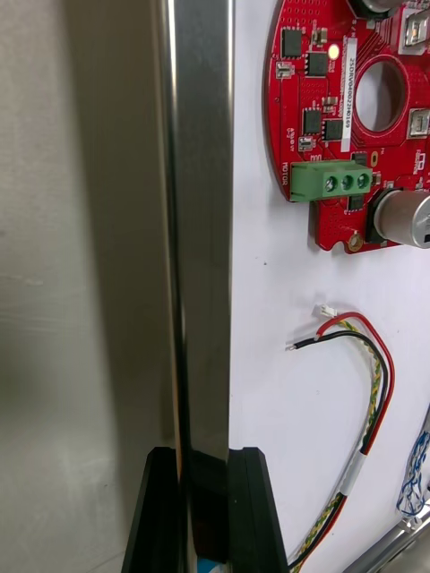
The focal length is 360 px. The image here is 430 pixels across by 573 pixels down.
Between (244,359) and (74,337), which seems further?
(244,359)

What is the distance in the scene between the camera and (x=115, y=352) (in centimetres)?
9.2

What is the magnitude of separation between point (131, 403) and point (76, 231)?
5.1 centimetres

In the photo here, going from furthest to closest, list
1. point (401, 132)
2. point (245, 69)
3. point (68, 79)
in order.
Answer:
point (401, 132) → point (245, 69) → point (68, 79)

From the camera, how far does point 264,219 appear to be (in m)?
0.11

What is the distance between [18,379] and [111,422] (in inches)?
1.15

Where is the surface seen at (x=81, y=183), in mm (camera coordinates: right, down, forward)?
(-27, -22, 75)

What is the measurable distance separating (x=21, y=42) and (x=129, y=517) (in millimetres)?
129

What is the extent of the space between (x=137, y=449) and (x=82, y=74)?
9.9 centimetres

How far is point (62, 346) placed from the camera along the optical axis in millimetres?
84

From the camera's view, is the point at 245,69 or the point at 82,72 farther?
the point at 245,69

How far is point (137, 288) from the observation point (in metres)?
0.09

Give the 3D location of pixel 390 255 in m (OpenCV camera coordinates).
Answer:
(0.080, -0.013, 0.154)

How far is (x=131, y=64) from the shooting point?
0.07 metres

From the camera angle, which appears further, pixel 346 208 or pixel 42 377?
pixel 346 208

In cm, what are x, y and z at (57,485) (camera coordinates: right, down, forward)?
(-4.1, 5.4, 9.5)

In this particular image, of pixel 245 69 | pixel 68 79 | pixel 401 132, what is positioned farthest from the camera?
pixel 401 132

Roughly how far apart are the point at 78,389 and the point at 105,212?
0.04 m

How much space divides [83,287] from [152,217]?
0.02m

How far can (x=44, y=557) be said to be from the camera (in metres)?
0.10

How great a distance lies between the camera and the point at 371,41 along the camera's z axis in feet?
0.34

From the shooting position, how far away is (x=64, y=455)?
3.68 inches

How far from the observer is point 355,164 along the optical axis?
11.2 cm
